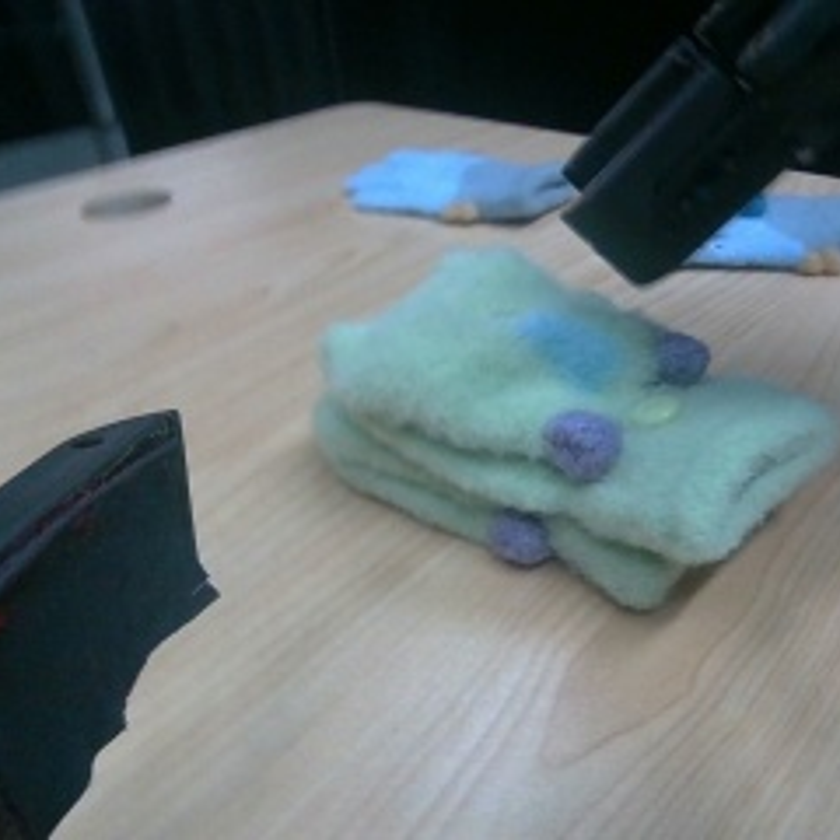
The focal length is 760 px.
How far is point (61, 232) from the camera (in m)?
0.40
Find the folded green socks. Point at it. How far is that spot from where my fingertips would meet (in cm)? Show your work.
Where the fingertips would meet: at (551, 471), depth: about 11.4 cm
Folded green socks: at (568, 421), depth: about 16.4 cm
Forward = object depth - fingertip depth = 16.4 - 11.4 = 5.0 cm
Right of the fingertips: about 0.8 cm
Down from the fingertips: about -0.7 cm
Total distance = sqrt(forward^2 + right^2 + down^2) = sqrt(5.0^2 + 0.8^2 + (-0.7)^2) = 5.1 cm
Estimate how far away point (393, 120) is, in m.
0.57
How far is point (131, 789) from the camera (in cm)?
13.9
